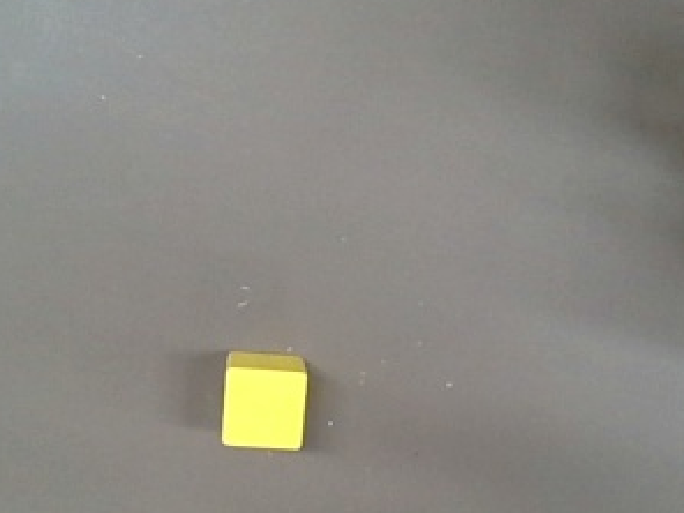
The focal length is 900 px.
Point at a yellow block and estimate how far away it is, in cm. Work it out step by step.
Location: (264, 380)
Opposite edges: (262, 446), (267, 354)
Size in pixels = √((267 − 262)² + (446 − 354)²) = 92 px
Actual size ≈ 5.7 cm
Depth = focal length × actual size / size in pixels = 900 × 5.7 / 92 = 55.8 cm
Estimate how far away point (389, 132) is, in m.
0.574
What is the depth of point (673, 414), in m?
0.609
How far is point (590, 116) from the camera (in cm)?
57.7
